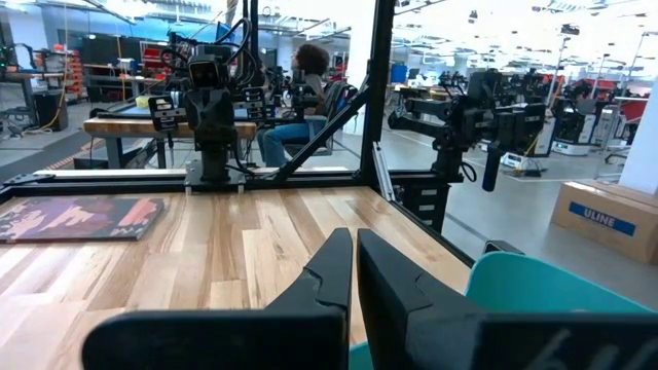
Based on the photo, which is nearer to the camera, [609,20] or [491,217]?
[491,217]

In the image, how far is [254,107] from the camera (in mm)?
565

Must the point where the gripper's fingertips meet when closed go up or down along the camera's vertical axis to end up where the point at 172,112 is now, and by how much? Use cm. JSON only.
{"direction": "up", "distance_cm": 16.1}

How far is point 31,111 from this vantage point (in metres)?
4.256

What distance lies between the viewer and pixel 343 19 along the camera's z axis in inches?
185.82

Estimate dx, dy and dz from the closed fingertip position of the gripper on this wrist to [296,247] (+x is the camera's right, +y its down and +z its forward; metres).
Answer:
(-0.064, 0.074, 0.409)

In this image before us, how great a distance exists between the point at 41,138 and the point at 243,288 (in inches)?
195.46

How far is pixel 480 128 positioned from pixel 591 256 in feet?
7.698

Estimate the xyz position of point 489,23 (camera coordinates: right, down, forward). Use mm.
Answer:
(2318, -2402, 4814)

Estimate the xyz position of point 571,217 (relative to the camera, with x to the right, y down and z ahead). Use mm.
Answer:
(2098, 261, 2880)

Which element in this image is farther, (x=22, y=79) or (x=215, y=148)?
(x=22, y=79)

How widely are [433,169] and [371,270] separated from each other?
89.2cm

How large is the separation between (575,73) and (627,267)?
3589 millimetres

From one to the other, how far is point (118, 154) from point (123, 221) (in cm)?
133.7

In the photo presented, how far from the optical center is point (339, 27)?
15.601 feet

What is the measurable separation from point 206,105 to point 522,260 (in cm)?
52.7

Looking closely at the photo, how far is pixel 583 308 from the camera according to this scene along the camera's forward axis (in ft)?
0.790

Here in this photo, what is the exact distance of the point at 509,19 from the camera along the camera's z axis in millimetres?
4759

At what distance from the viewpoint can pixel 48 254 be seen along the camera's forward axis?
0.449 meters

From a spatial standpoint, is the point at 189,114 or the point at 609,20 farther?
the point at 609,20

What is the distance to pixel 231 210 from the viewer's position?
637 mm

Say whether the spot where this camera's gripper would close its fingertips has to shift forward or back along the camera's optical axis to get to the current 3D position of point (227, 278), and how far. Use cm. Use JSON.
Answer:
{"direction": "forward", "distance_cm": 32.1}

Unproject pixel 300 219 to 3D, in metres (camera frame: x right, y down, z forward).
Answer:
(-0.056, 0.059, 0.617)

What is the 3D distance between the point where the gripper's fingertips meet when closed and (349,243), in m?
0.018

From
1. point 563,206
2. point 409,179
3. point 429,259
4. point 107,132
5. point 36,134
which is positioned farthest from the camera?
point 36,134

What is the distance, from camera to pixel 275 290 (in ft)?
1.346

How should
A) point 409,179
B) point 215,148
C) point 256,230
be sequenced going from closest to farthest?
point 256,230 < point 215,148 < point 409,179
